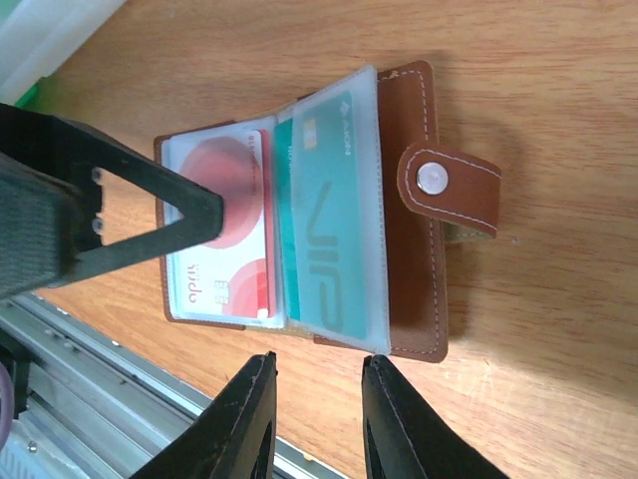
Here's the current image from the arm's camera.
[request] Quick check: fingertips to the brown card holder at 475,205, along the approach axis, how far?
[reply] Still 39 mm.
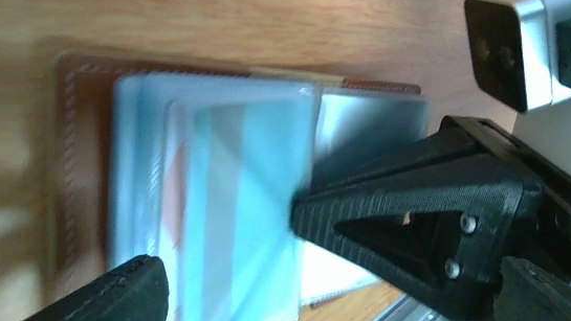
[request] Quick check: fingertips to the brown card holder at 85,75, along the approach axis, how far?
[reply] Still 23 mm.
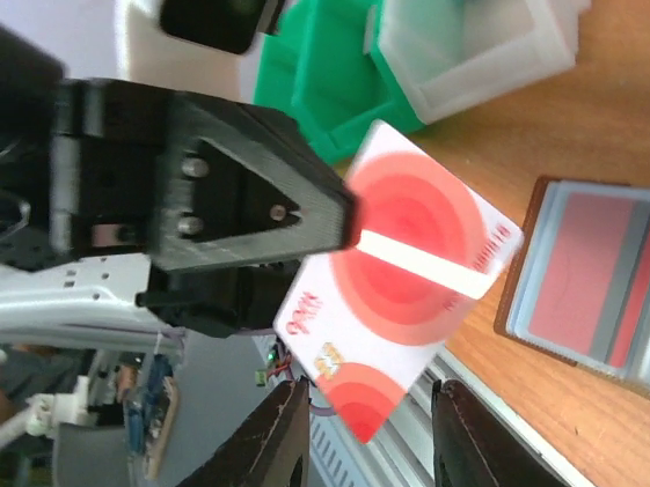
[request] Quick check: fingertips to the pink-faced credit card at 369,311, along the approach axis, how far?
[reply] Still 42 mm.
